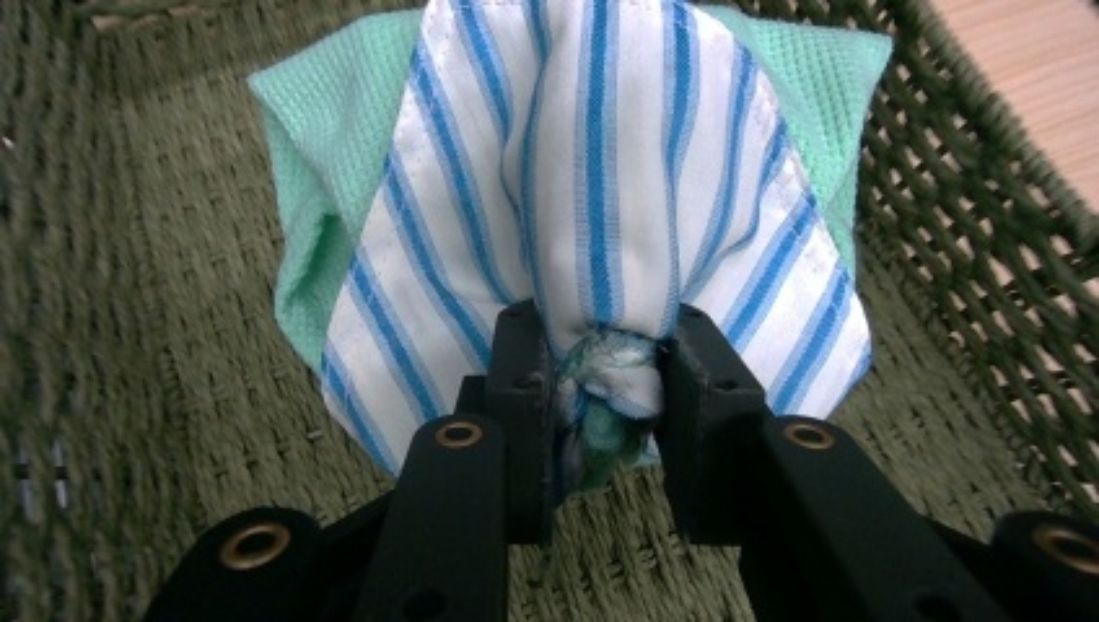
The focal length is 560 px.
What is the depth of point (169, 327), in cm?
19.7
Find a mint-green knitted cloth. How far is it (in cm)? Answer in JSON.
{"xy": [330, 92], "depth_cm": 11.6}
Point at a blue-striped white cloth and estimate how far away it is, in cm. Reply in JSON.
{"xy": [597, 190], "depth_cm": 8.5}
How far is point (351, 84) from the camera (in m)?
0.114
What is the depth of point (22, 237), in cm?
14.9
